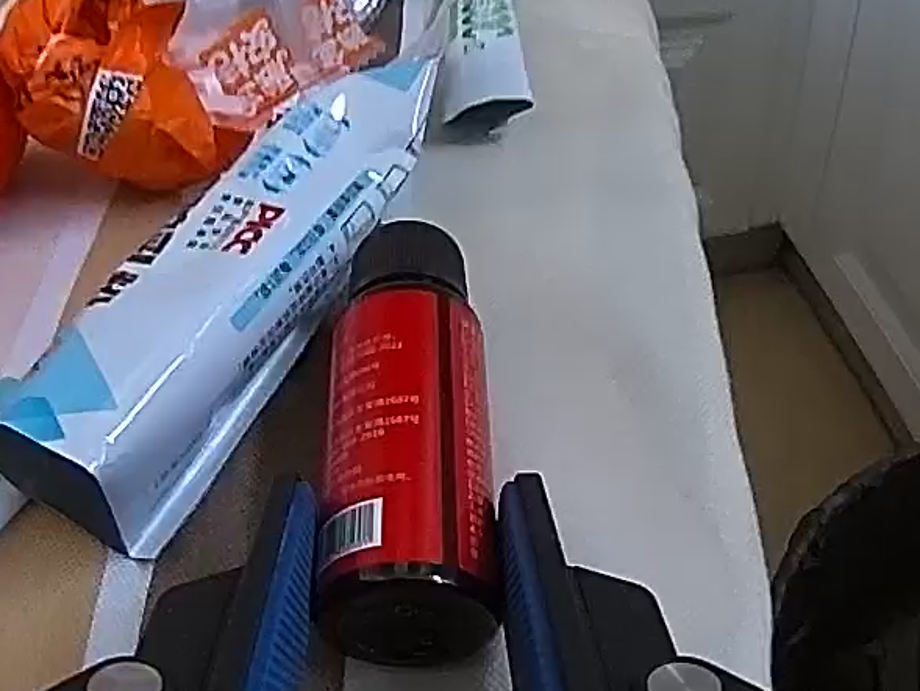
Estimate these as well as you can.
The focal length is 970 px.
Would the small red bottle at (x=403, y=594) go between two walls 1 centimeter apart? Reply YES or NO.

NO

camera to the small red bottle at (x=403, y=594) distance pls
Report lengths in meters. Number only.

0.109

